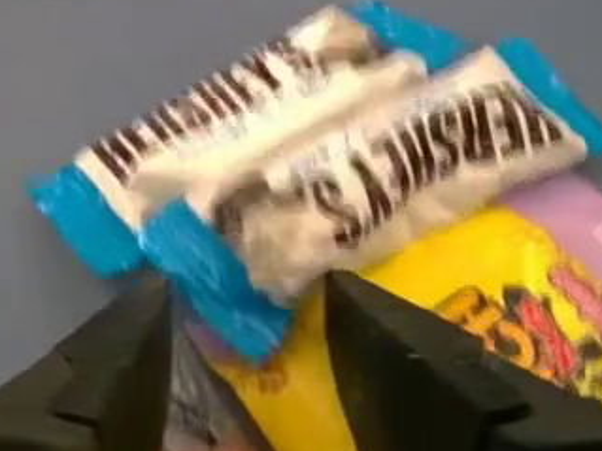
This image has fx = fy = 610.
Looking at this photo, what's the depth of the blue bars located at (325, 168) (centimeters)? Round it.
12 cm
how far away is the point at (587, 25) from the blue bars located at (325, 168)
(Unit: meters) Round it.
0.08 m
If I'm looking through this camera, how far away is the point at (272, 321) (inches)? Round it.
4 in
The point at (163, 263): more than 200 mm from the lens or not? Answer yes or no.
No
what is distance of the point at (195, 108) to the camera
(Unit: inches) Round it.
5 in
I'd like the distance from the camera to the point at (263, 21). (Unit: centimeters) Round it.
15 cm
